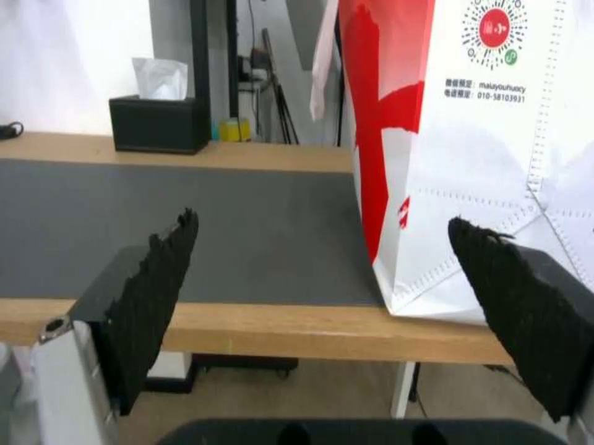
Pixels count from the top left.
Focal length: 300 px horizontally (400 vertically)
Prompt: 32 in: is the spot at pixel x=33, y=203 farther than that from the camera?
a: Yes
b: No
Response: b

Prompt: How far do you reckon the spot at pixel x=401, y=55 is from the spot at pixel x=393, y=63?
Response: 0.3 in

Prompt: Could you check if the spot at pixel x=466, y=23 is closer to the camera than 5.2 in?
a: Yes
b: No
Response: b

Prompt: depth from camera for the spot at pixel x=449, y=64
a: 16.9 in
b: 8.5 in
Response: b

